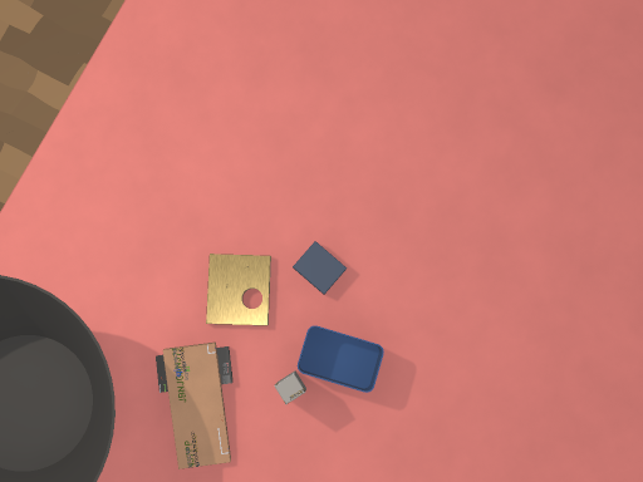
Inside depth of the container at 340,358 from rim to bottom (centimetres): 4.2
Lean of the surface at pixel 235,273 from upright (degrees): 90
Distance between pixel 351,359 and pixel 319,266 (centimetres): 10.8
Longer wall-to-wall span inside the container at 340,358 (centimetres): 8.0
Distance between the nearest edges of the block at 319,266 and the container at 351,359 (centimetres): 3.5
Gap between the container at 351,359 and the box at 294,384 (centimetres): 0.5
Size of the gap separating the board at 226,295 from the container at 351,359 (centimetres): 4.3
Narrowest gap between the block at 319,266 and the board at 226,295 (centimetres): 2.5
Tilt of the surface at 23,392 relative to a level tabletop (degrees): 0
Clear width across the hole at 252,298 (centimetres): 2.3
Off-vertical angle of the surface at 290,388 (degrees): 90
